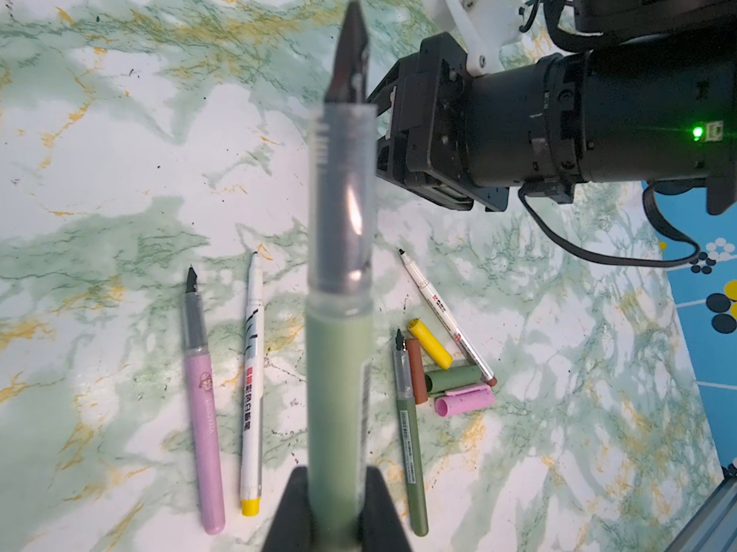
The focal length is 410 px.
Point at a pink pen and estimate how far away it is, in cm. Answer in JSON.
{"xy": [205, 430], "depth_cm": 20.2}
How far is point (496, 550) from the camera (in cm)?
30.3
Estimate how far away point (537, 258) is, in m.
0.421
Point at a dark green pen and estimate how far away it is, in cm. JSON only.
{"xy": [407, 408], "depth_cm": 27.6}
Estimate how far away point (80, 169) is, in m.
0.204
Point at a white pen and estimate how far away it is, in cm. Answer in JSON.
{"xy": [427, 289], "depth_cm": 31.6}
